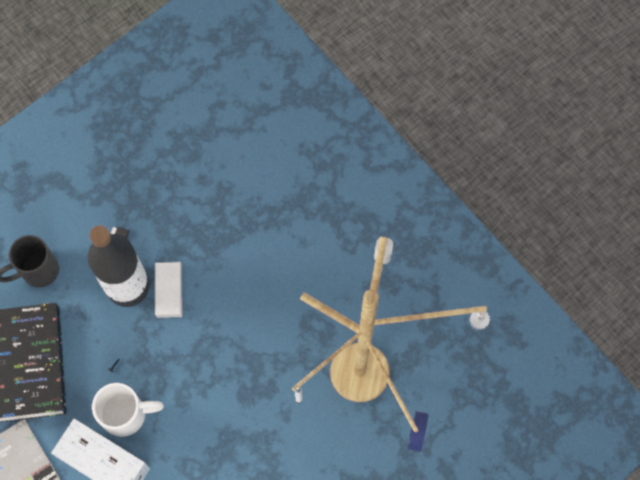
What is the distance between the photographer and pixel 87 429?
209.2 centimetres

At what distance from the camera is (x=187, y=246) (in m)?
2.26

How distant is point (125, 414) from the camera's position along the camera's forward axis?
2.17 metres

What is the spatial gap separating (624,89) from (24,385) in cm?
173.7

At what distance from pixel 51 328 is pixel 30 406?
136mm

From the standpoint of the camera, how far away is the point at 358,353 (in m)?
2.01

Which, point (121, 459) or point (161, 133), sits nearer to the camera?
point (121, 459)

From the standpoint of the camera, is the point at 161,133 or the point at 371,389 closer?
the point at 371,389

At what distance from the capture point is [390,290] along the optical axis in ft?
7.35

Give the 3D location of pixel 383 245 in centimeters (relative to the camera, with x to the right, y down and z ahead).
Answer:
(9.3, 0.8, 187.4)

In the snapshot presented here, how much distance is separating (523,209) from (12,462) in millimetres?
1456

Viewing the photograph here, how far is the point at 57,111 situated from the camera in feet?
7.67

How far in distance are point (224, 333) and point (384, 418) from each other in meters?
0.31

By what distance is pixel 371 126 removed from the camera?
7.642 ft

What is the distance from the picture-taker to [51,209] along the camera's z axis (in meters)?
2.28

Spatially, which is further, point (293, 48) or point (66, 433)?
point (293, 48)

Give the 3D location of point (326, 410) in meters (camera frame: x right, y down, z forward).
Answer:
(0.011, 0.289, 2.177)
